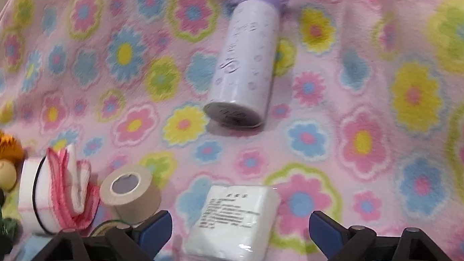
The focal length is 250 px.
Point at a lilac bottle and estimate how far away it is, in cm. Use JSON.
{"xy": [246, 62], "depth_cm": 23.7}
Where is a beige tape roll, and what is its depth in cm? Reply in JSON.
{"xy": [130, 190], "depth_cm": 18.3}
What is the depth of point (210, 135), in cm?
26.6
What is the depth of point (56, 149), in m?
0.264
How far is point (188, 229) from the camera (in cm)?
18.3
